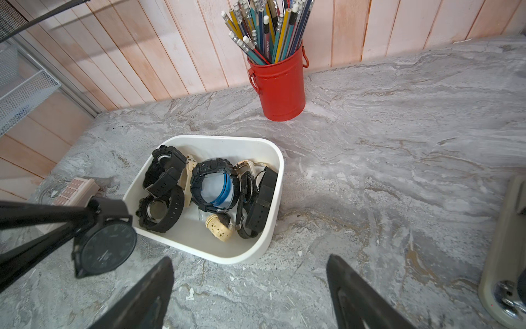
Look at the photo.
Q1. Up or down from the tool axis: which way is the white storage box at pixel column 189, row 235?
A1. down

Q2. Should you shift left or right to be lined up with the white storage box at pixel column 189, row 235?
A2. left

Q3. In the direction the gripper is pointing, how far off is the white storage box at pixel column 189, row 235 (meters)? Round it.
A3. 0.15 m

